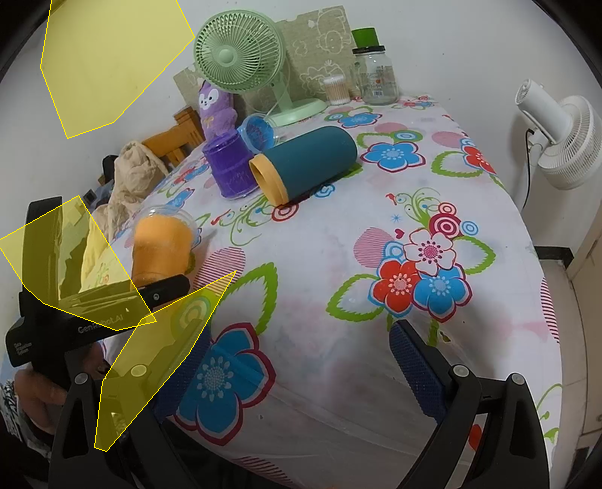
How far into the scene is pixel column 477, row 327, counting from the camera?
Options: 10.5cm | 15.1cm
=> 10.5cm
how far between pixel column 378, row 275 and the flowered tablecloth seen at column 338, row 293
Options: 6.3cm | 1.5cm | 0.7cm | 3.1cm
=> 3.1cm
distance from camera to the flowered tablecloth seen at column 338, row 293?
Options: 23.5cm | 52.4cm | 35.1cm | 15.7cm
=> 15.7cm
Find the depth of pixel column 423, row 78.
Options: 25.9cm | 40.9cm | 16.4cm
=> 40.9cm
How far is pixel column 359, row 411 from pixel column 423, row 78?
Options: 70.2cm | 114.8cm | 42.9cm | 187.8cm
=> 70.2cm
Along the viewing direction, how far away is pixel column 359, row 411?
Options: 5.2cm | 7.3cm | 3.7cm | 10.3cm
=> 10.3cm
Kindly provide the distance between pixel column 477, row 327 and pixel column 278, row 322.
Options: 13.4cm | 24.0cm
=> 13.4cm
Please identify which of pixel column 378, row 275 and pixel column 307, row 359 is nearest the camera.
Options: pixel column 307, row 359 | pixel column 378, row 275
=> pixel column 307, row 359
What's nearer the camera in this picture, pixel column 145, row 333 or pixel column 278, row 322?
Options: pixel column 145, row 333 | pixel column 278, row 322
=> pixel column 278, row 322
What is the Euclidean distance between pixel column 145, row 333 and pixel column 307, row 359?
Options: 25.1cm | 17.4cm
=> 17.4cm
